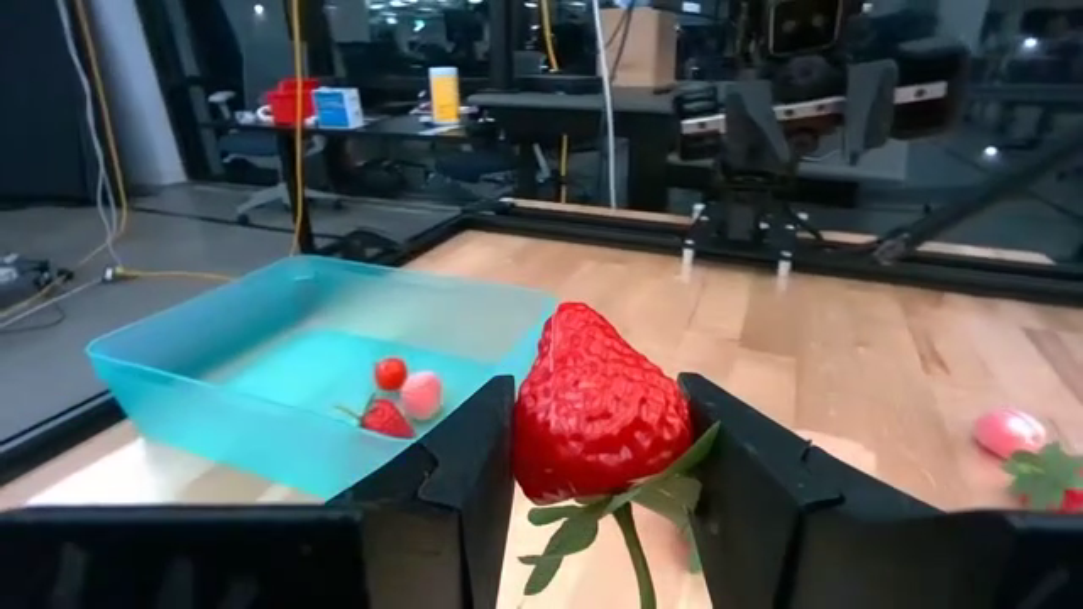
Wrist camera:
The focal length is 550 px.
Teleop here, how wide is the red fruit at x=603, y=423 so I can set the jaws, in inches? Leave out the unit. 1.1
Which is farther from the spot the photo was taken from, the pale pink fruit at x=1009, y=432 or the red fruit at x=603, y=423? pale pink fruit
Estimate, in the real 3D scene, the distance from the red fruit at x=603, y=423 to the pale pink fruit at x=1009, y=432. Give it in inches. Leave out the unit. 14.8
